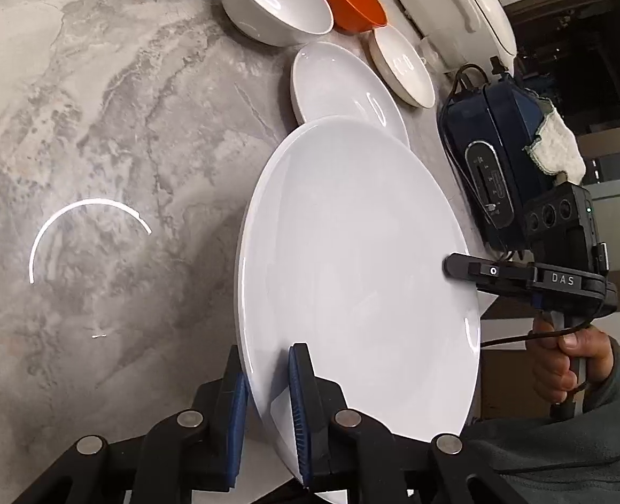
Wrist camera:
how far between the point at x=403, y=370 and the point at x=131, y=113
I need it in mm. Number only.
239
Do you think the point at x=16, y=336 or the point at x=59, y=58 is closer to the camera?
point at x=16, y=336
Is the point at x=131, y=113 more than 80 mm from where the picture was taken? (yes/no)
Yes.
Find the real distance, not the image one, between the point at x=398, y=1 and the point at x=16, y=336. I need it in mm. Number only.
884
